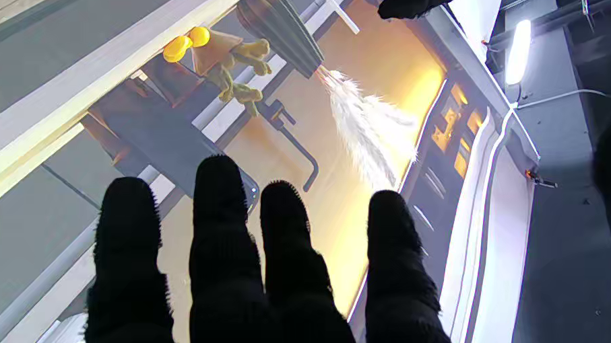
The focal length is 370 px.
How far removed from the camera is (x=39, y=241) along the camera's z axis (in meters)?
0.41

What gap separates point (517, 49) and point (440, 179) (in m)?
3.84

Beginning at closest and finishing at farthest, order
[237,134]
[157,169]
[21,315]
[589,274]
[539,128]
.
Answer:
[21,315] < [157,169] < [237,134] < [589,274] < [539,128]

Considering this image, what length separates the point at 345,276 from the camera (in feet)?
2.14

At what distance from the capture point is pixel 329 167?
69.0 centimetres

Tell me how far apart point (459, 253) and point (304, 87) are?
54.0cm

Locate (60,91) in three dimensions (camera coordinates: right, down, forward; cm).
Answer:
(-30.7, -10.0, 45.2)

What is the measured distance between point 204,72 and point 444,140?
0.65 metres

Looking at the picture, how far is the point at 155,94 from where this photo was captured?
0.52 metres

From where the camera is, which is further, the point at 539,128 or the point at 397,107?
the point at 539,128

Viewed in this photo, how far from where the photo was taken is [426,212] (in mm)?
839

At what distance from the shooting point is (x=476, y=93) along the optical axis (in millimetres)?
1142

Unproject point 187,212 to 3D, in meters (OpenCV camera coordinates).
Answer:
(-0.162, 0.055, 0.508)

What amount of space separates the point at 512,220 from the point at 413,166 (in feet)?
1.48

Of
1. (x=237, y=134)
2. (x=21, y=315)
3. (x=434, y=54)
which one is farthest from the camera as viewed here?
(x=434, y=54)

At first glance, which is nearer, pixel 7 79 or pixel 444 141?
pixel 7 79

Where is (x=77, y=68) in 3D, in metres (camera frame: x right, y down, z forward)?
(-0.297, -0.134, 0.470)

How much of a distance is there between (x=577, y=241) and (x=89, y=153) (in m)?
2.54

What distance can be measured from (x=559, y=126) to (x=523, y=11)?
2.36 meters

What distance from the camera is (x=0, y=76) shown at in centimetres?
42.1

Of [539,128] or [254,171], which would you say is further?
[539,128]

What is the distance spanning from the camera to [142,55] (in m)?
0.52

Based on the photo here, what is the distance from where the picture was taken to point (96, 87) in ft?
1.57
